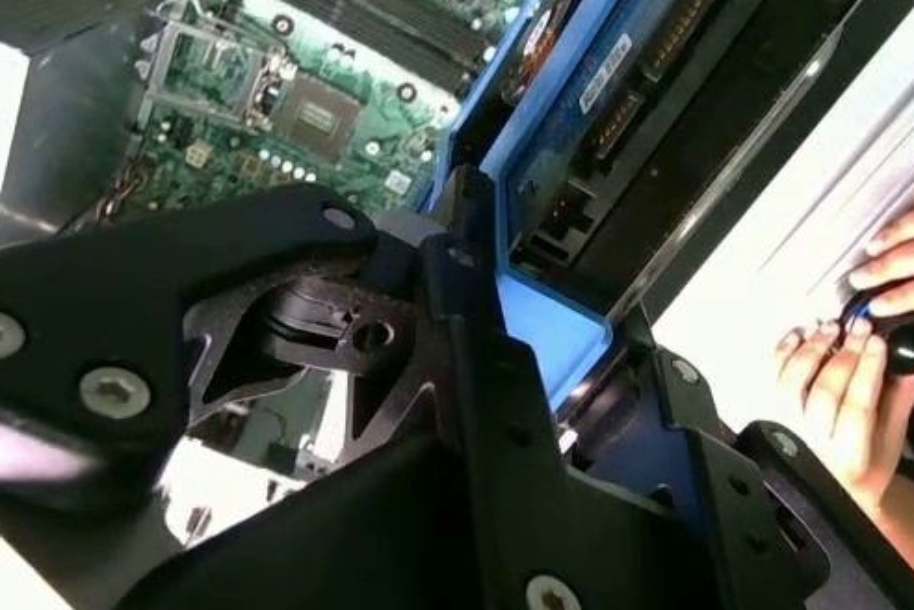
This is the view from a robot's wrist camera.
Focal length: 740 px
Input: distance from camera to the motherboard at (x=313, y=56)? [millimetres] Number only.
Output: 402
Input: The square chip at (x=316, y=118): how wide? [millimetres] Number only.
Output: 40
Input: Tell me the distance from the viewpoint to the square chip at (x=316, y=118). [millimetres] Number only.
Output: 419
